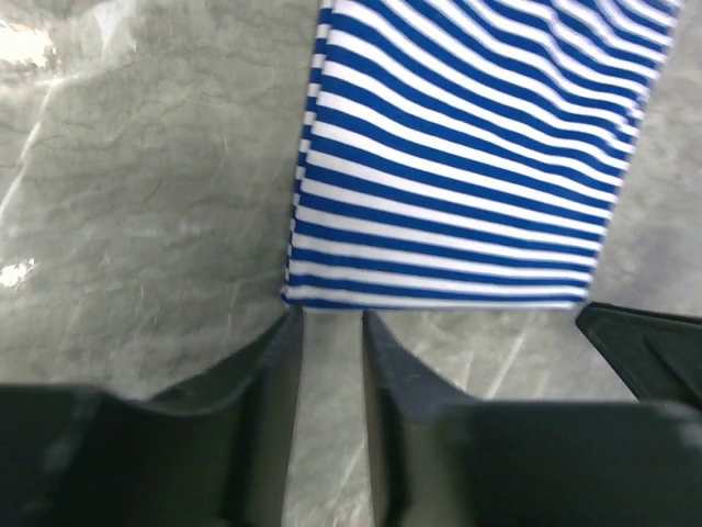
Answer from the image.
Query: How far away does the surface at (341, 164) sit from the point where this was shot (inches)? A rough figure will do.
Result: 6 in
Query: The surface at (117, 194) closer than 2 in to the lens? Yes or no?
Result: no
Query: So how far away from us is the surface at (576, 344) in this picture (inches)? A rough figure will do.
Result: 12 in
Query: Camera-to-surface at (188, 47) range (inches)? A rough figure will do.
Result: 5 in
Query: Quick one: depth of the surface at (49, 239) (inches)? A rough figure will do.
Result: 5 in
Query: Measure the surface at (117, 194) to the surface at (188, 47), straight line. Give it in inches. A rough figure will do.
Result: 2 in
